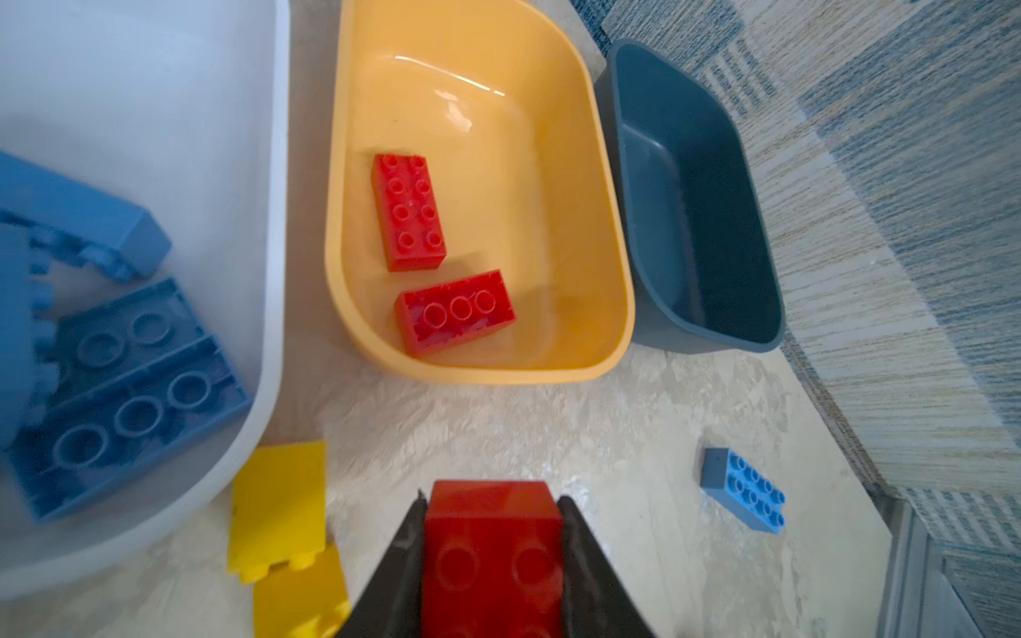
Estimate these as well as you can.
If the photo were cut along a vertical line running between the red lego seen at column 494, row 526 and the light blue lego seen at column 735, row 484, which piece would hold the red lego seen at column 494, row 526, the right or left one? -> left
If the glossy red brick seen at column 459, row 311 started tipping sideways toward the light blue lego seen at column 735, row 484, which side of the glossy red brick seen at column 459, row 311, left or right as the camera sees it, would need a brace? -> right
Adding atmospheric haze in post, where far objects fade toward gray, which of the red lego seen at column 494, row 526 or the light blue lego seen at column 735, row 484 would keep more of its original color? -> the red lego
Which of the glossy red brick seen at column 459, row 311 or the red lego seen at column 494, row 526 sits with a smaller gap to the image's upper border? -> the glossy red brick
